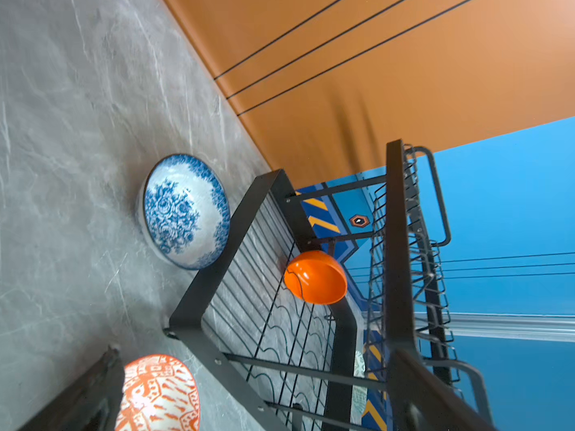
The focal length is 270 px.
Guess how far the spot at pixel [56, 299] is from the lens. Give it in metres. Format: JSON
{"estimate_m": 0.209}

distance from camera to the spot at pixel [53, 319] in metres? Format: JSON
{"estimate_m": 0.205}

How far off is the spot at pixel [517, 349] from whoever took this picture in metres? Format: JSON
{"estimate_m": 0.794}

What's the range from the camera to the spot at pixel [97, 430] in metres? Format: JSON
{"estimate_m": 0.074}

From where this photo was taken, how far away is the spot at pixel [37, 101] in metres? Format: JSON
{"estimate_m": 0.215}

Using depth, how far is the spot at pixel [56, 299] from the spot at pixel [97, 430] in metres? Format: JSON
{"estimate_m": 0.195}

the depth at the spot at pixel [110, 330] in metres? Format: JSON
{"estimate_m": 0.244}

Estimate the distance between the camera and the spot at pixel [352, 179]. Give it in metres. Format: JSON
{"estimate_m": 0.581}

